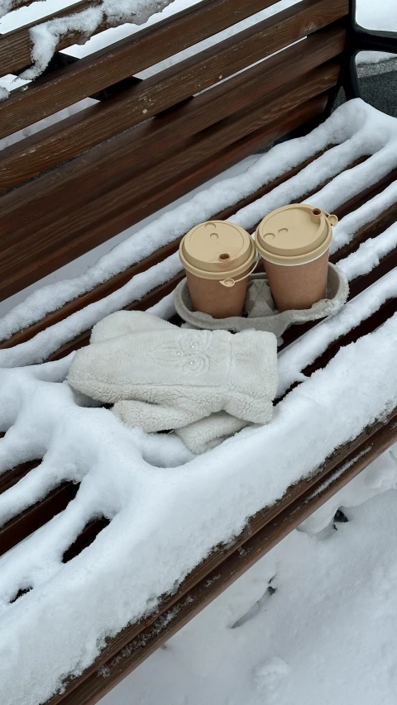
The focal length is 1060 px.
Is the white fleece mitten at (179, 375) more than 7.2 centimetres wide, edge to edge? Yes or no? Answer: yes
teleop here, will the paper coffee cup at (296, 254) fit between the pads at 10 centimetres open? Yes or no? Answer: yes
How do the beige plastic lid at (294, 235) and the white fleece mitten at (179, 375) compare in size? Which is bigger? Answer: the white fleece mitten
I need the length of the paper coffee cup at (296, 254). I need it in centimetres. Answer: 11.9 centimetres
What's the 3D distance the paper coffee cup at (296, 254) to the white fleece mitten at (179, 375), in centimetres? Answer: 19.1 centimetres
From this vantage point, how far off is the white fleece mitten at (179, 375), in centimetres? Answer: 117.8 centimetres
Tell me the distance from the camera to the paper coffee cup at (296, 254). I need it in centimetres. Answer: 119.7 centimetres
